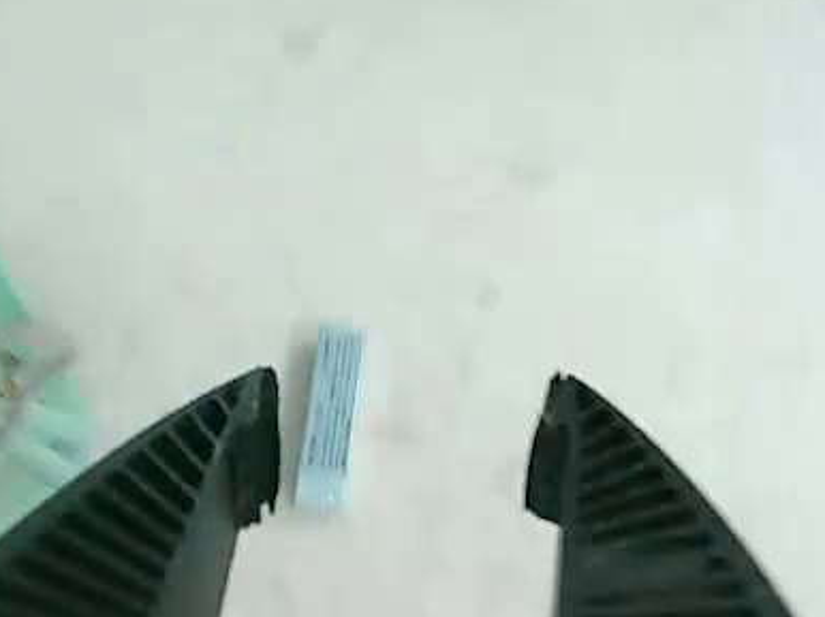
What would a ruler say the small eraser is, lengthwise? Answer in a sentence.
That's around 6.5 centimeters.
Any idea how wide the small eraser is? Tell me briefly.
Just about 1.8 centimeters.
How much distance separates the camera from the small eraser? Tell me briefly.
33.4 centimeters or so.
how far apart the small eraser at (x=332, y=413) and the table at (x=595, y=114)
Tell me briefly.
approx 17.6 centimeters
